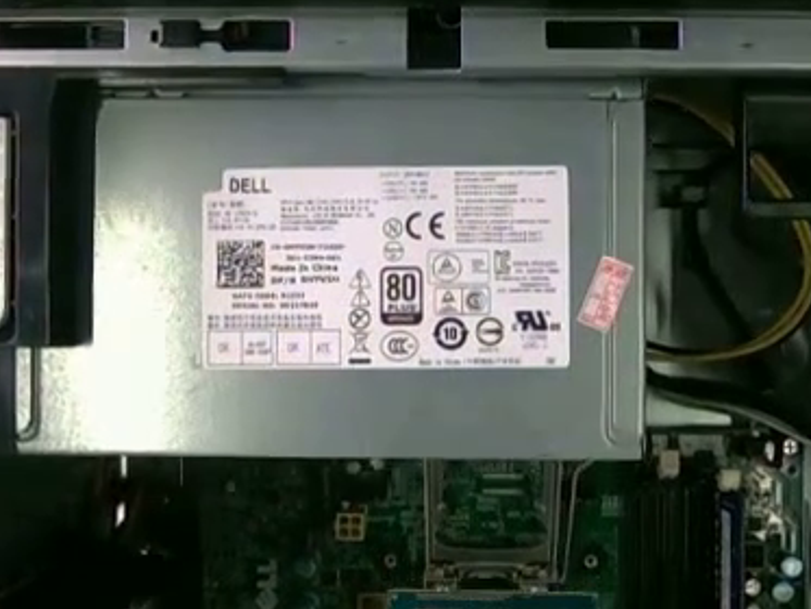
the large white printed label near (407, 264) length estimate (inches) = 3
